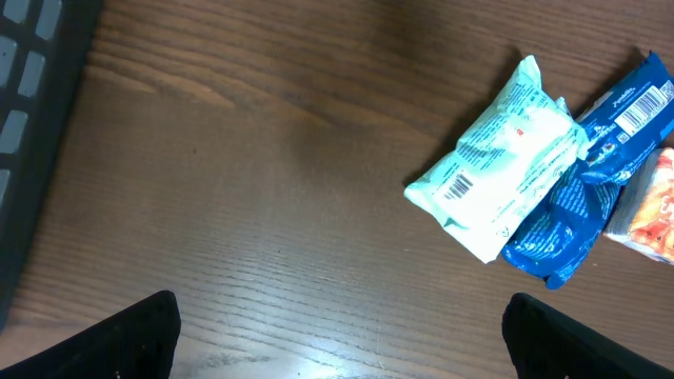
<question>How long would a straight line from the surface at (198, 348) to the surface at (591, 176) be?</question>
<answer>~316 mm</answer>
<question>What's the camera's distance to the surface at (345, 241)?</question>
<answer>~263 mm</answer>
<question>please estimate depth for the surface at (519, 350)</question>
<answer>~88 mm</answer>
<question>Estimate depth: the surface at (205, 167).</question>
<answer>~258 mm</answer>
<question>Let me know whether the surface at (591, 176) is farther from the camera than 380 mm.</question>
<answer>Nope</answer>
<question>From the camera's point of view, is the surface at (418, 94) more than 400 mm away?</question>
<answer>Nope</answer>
<question>I'd like the distance from the camera to the surface at (558, 73).</question>
<answer>~270 mm</answer>
